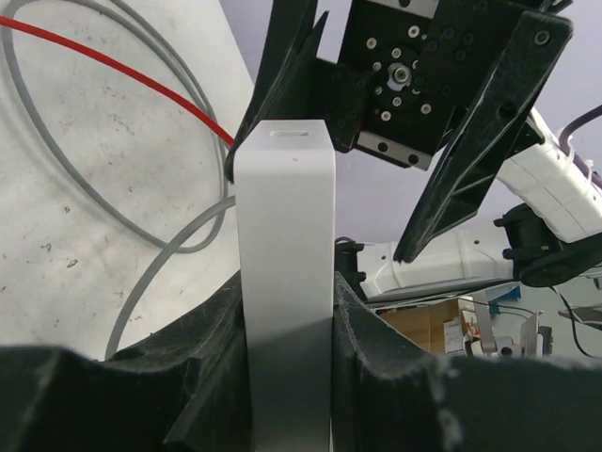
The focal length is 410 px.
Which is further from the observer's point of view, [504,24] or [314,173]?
[504,24]

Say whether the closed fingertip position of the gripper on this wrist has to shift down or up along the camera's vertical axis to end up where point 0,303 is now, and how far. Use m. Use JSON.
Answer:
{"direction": "down", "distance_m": 0.033}

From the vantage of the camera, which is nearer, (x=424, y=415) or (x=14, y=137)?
(x=424, y=415)

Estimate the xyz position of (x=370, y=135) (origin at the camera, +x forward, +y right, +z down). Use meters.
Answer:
(0.248, 0.042, -0.055)

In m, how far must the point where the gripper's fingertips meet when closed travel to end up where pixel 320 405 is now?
0.049

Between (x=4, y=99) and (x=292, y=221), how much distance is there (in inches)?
12.64

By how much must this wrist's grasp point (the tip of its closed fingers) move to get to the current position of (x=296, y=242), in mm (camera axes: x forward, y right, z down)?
(-55, 3, -15)

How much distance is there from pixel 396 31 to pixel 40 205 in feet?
0.932

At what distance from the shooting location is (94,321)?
13.22 inches

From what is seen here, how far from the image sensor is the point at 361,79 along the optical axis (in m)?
0.226

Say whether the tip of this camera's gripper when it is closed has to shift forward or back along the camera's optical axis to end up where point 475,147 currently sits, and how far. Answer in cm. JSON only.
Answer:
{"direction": "forward", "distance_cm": 3.4}

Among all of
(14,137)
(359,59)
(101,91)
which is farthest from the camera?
(101,91)

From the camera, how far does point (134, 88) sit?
442mm

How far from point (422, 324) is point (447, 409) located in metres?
0.964

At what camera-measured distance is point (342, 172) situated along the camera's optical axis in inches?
33.31

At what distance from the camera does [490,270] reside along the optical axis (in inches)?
19.40

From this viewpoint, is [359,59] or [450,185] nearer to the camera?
[450,185]

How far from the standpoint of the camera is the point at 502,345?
34.98 inches

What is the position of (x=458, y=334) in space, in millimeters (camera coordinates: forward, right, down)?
(864, 339, 233)

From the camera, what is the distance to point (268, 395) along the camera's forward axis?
0.111 metres

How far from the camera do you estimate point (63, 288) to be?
1.039 feet

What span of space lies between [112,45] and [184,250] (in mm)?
227

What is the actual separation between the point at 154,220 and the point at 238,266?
160 millimetres

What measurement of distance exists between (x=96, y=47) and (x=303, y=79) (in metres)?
0.285

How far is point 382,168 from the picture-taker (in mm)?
821

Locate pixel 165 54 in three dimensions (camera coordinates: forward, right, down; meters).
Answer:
(0.501, -0.167, -0.210)

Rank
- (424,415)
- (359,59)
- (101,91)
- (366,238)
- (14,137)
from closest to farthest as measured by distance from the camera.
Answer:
(424,415) → (359,59) → (14,137) → (101,91) → (366,238)
